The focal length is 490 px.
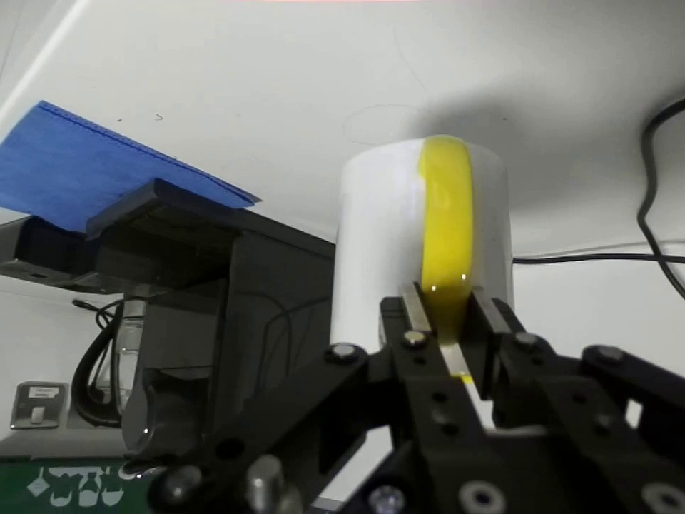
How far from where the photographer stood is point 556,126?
0.345 m

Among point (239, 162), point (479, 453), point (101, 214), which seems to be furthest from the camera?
point (101, 214)

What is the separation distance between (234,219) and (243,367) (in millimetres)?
148

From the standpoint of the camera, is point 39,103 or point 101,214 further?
point 101,214

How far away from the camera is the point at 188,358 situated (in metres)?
0.489

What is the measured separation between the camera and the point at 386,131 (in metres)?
0.362

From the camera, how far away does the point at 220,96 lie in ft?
1.090

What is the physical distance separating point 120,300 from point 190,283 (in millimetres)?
531

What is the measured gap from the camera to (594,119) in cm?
33.5

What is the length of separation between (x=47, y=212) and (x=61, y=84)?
0.858ft

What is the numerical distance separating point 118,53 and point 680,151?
1.307ft

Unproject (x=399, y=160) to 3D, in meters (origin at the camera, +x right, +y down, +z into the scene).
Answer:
(0.022, -0.037, 0.187)

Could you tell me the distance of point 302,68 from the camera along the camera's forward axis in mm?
301

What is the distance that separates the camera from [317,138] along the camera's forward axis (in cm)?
37.5

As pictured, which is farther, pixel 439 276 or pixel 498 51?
pixel 498 51

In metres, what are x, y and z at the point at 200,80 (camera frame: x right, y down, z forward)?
(-0.092, -0.114, 0.317)

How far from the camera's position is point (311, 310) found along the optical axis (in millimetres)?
560
